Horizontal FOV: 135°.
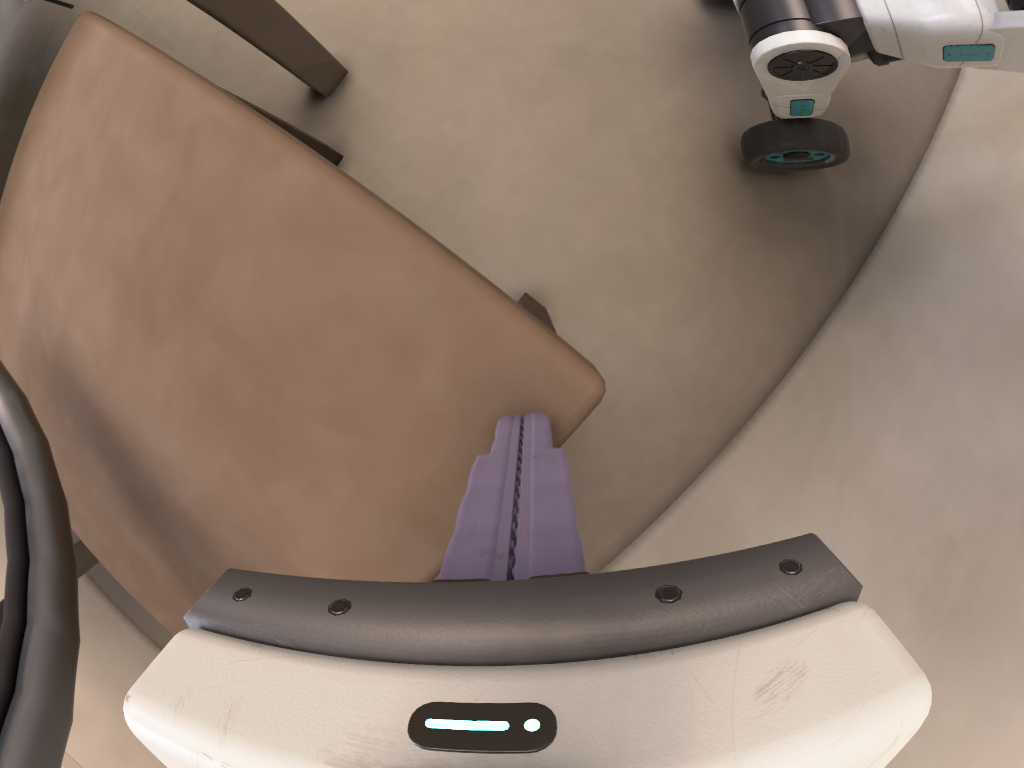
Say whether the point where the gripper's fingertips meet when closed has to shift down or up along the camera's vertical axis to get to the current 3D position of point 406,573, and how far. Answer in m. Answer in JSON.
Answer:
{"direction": "down", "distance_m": 0.085}

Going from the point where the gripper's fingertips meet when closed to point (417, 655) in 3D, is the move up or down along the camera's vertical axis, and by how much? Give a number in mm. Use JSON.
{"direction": "down", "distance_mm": 16}

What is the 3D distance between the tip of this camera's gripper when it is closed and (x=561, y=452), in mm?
53

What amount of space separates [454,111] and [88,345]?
28.11 inches

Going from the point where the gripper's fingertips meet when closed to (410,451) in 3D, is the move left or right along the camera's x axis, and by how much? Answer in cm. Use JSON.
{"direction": "left", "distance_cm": 5.7}

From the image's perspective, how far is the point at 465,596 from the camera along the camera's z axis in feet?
0.23

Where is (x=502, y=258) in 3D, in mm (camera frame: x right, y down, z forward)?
(-17, -227, 763)

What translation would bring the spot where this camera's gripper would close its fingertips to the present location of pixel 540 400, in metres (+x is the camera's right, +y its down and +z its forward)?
(0.007, -0.018, -0.005)

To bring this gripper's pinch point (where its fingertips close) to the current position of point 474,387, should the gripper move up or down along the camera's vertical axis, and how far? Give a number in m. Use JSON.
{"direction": "up", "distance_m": 0.024}

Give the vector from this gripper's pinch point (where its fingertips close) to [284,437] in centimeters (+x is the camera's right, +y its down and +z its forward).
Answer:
(-13.1, 0.4, 0.7)

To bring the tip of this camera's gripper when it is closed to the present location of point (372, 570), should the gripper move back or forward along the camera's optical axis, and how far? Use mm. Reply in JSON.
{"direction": "forward", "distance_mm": 26}

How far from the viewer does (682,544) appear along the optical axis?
29.52 inches

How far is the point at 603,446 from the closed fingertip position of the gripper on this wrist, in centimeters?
66.8

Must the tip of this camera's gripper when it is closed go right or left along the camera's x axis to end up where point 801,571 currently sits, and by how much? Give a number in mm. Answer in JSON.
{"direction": "right", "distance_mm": 45}

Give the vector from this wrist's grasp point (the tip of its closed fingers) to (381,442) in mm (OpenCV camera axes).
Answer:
(-73, 4, 5)

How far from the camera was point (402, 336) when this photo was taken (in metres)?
0.20

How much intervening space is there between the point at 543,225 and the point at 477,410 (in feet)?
2.04

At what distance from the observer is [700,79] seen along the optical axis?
0.65m

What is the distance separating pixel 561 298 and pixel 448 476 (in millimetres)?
610

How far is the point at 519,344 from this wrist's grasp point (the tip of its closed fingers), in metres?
0.04
